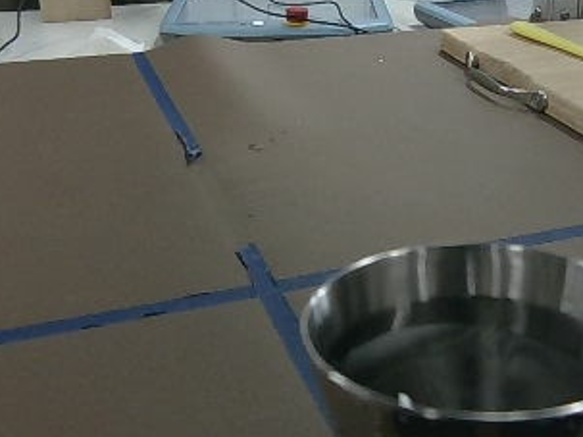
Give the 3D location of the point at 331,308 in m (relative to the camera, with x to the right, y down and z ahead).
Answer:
(0.008, 0.018, 0.183)

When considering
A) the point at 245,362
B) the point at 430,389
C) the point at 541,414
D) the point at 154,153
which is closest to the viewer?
the point at 541,414

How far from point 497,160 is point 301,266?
164 millimetres

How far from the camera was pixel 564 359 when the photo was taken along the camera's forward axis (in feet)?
0.598

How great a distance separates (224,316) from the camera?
365 millimetres

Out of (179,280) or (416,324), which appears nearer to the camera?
(416,324)

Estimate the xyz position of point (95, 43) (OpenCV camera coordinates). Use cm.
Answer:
(-25.1, -22.7, 117.9)

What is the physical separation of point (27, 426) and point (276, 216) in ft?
0.565

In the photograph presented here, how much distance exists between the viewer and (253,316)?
364 mm

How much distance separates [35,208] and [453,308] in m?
0.317

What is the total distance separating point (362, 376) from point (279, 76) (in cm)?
50.9

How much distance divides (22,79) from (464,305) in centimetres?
54.5

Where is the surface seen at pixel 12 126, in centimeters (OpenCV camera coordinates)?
(-17.2, -5.8, 57.8)

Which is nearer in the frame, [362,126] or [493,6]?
[362,126]

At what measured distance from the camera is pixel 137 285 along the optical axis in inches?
15.38

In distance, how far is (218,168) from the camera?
19.94 inches

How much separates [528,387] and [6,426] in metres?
0.192

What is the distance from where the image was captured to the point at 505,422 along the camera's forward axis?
141 mm

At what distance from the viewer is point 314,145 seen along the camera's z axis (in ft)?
1.752

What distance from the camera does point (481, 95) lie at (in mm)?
616

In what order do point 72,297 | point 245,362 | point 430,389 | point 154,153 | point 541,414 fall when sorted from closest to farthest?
1. point 541,414
2. point 430,389
3. point 245,362
4. point 72,297
5. point 154,153

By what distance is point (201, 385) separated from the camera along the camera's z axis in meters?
0.324

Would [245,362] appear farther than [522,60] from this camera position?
No
